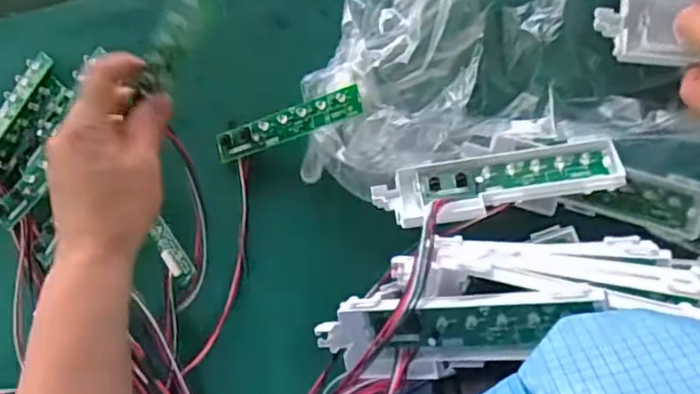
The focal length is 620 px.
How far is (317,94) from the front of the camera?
17.73 inches

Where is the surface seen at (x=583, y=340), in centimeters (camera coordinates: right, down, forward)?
(10.0, 6.2, 27.4)

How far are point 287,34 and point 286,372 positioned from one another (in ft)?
0.857

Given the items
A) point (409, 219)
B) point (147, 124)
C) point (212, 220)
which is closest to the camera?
point (147, 124)

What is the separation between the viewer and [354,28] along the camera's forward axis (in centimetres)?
43.4

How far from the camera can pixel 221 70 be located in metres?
0.483

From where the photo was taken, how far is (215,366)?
1.534ft

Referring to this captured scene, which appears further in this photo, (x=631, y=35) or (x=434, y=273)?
(x=631, y=35)

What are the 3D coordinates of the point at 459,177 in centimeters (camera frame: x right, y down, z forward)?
(7.4, -1.3, 42.5)

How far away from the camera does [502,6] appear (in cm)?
44.8

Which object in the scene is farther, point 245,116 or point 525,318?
point 245,116

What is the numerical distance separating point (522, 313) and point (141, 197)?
22.0 centimetres

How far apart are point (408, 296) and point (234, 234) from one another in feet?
0.589

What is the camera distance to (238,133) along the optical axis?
474 millimetres

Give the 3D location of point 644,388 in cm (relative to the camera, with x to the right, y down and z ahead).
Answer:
(11.2, 7.3, 24.4)

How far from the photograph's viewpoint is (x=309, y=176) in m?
0.461

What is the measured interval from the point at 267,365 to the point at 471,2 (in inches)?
11.95

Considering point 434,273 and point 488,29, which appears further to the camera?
point 488,29

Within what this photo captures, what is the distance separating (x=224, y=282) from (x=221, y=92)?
0.148 meters

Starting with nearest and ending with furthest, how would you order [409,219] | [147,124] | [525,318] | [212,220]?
1. [525,318]
2. [147,124]
3. [409,219]
4. [212,220]

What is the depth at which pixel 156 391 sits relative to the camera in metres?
0.464

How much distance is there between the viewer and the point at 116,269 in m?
0.336

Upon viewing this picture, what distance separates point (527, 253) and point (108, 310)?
24.1 cm
